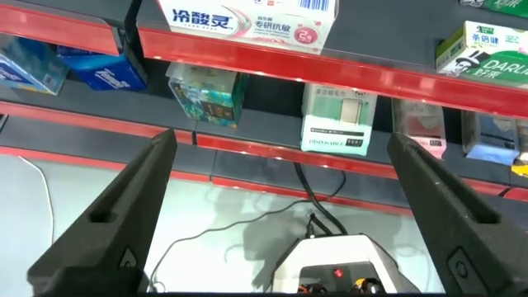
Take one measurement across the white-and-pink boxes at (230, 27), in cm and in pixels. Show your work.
Physical size ~ 19.0 cm
Edges: (169, 27), (331, 27)
Size in pixels = 331 - 169 = 162 px
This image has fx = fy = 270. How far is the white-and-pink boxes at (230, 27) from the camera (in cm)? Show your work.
Distance = focal length * physical size / size in pixels = 270 * 19.0 / 162 = 31.7 cm
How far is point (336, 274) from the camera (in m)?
0.940
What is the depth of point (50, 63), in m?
0.674
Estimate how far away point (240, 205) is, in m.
1.173
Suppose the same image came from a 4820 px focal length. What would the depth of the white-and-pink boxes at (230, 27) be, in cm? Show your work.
Distance = focal length * physical size / size in pixels = 4820 * 19.0 / 162 = 565.3 cm
